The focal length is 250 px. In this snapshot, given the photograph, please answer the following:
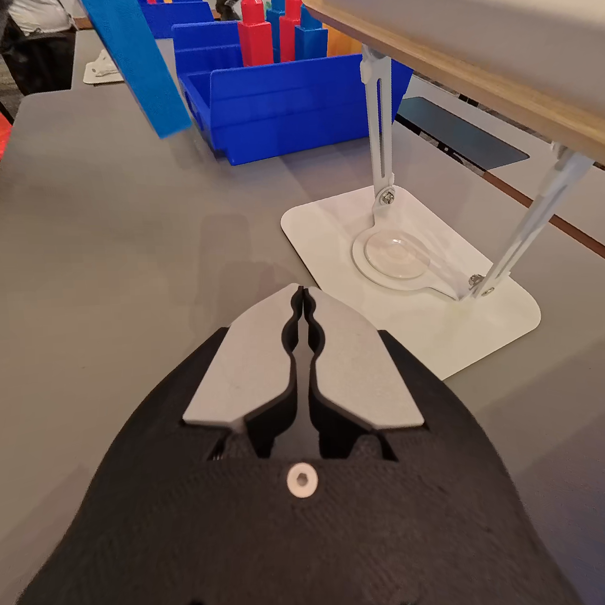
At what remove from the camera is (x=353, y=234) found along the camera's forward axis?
0.270m

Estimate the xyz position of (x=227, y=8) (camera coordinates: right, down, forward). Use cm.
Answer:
(-31.6, -123.9, 106.8)

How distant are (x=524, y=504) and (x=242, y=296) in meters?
0.234

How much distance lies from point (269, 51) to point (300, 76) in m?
0.092

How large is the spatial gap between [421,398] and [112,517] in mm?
74

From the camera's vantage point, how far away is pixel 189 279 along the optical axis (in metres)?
0.236

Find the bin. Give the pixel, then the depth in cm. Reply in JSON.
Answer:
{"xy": [278, 108], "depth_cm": 30.8}

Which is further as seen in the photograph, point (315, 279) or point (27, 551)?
point (315, 279)

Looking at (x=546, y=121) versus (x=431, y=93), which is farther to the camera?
(x=431, y=93)

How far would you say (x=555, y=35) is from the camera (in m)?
0.068

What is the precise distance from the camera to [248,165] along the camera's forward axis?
35.0cm

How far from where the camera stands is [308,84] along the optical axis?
30.0 cm

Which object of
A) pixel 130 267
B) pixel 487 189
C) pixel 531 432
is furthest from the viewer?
pixel 487 189

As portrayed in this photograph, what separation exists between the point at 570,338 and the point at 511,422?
3.98 inches

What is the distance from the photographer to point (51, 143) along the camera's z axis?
1.205 ft

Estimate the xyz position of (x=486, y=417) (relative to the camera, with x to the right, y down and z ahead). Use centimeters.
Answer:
(12.6, 7.9, 17.4)

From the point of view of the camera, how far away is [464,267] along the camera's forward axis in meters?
0.246

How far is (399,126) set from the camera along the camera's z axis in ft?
1.396
